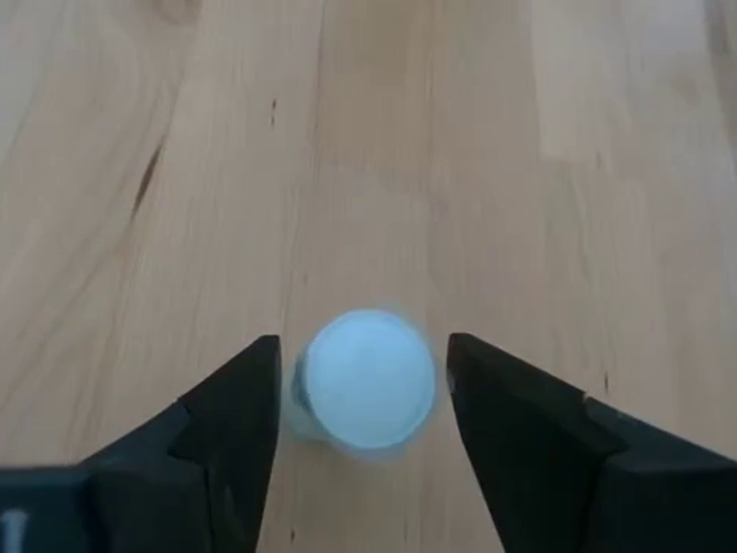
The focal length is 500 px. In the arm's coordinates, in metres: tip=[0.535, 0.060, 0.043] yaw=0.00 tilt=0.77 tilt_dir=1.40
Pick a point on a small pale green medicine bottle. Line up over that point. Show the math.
Small pale green medicine bottle: at (366, 380)
Spot straight below the gripper: (373, 356)
Gap right in the image ≈ -0.006 m
Gap up in the image ≈ -0.009 m
Image right, in the arm's axes = (cos(yaw), sin(yaw)) = (cos(0.00), sin(0.00)) = (1.000, 0.000)
Image up, in the arm's axes = (-sin(yaw), cos(yaw)) = (0.000, 1.000)
Move = gap right × image right + gap up × image up = -0.006 × (1.000, 0.000) + (-0.009) × (0.000, 1.000) = (-0.006, -0.009) m
New position = tip + move = (0.535, 0.060) + (-0.006, -0.009) = (0.529, 0.051) m
Distance to move = √((-0.006)² + (-0.009)²) = 0.011 m
Already lined up (within 0.02 m)? 0.011 < 0.02, so yes
